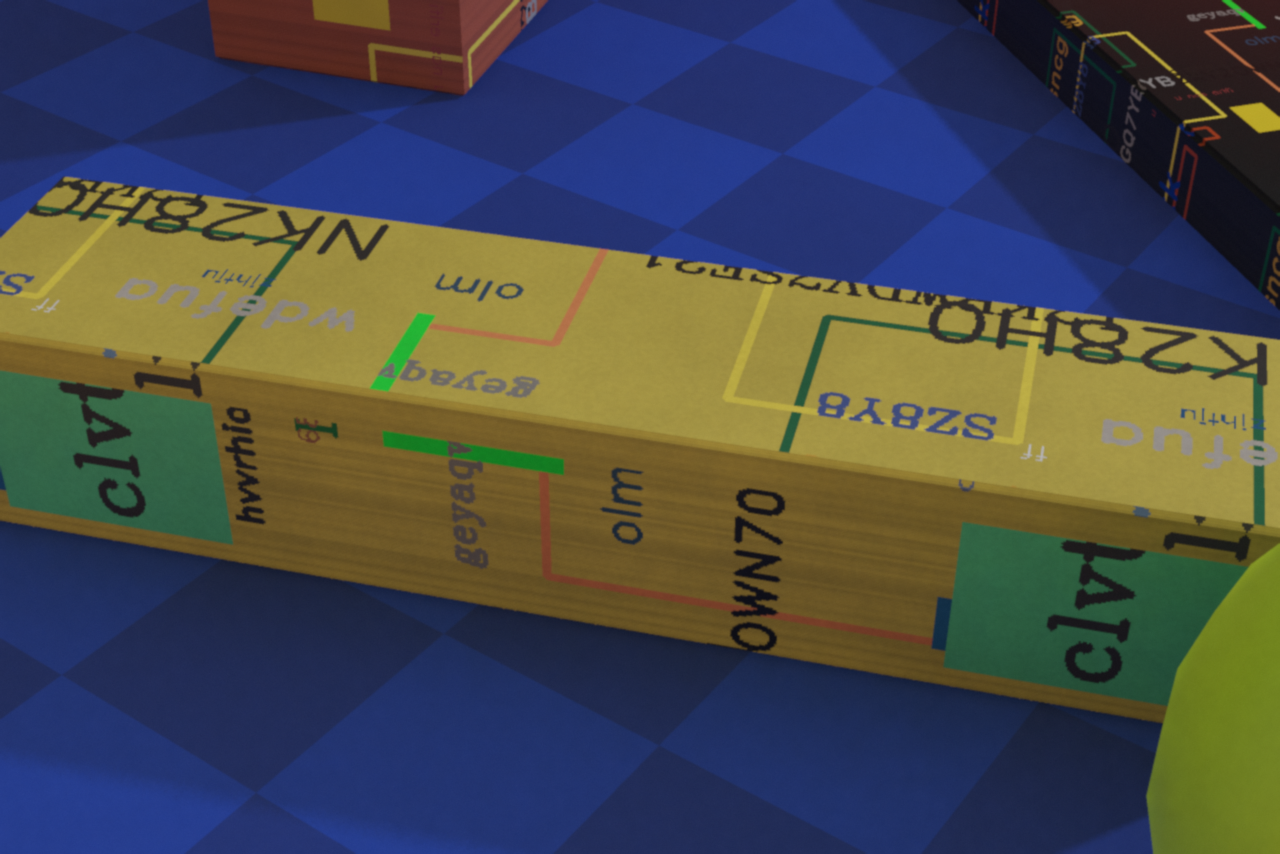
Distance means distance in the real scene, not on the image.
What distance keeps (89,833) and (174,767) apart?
0.014 m

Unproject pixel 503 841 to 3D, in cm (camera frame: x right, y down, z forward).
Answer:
(-1.7, 5.2, 24.2)

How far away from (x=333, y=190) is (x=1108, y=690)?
189 millimetres

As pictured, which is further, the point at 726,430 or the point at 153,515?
the point at 153,515

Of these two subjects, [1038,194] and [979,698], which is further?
[1038,194]

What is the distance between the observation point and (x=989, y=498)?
244 mm

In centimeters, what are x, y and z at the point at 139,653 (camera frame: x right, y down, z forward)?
(-7.0, 3.2, 27.0)

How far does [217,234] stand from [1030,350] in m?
0.123

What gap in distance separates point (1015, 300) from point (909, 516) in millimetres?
107

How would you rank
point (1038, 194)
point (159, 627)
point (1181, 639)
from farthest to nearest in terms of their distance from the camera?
point (1038, 194)
point (159, 627)
point (1181, 639)

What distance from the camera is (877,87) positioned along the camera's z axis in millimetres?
414

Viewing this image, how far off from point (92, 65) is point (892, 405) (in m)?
0.237

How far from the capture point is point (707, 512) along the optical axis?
10.12 inches

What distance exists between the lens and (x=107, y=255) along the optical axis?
28.8cm

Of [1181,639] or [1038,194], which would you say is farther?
[1038,194]

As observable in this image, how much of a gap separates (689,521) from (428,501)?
0.123 ft

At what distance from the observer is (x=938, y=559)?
0.826 feet

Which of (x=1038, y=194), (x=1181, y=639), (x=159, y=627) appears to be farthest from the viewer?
(x=1038, y=194)

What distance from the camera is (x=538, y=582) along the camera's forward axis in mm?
272

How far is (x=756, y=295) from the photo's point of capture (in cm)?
27.9

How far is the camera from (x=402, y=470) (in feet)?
0.873

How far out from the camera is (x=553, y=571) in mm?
270

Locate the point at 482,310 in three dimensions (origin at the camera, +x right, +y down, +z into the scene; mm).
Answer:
(-23, -17, 276)
